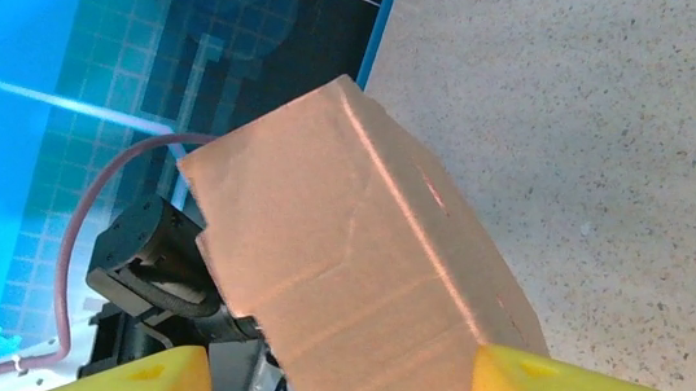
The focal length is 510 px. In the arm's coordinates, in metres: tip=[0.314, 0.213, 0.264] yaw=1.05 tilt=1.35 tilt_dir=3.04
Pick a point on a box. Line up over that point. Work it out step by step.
Box: pixel (344, 238)
Spot straight below the gripper: right of the image
Gap right in the image ≈ 0.001 m
Gap up in the image ≈ 0.029 m
Image right, in the arm's axes = (cos(yaw), sin(yaw)) = (cos(1.05), sin(1.05)) = (0.498, 0.867)
Image up, in the arm's axes = (-sin(yaw), cos(yaw)) = (-0.867, 0.498)
Move = gap right * image right + gap up * image up = 0.001 * (0.498, 0.867) + 0.029 * (-0.867, 0.498) = (-0.025, 0.015) m
New position = tip + move = (0.314, 0.213) + (-0.025, 0.015) = (0.289, 0.228) m
Distance to move = sqrt((-0.025)^2 + 0.015^2) = 0.029 m
Lined up before the move (within 0.02 m)? 0.029 >= 0.02, so no
